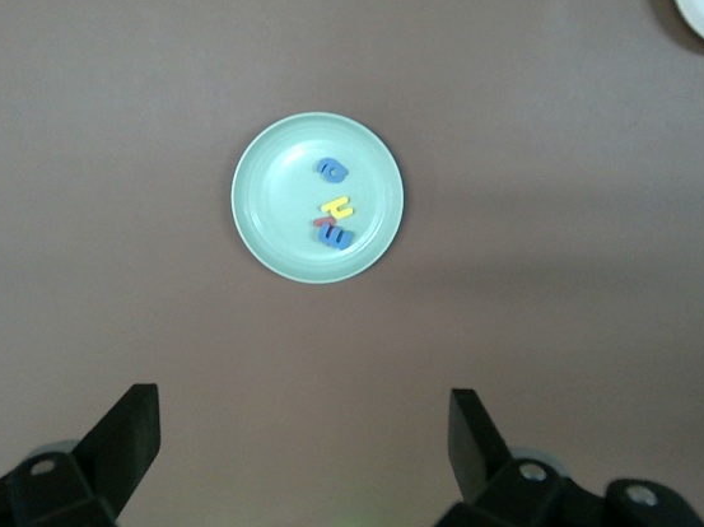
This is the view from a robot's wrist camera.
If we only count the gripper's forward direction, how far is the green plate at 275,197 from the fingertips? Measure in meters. 0.437
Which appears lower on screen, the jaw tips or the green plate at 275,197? the jaw tips
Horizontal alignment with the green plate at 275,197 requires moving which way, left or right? left
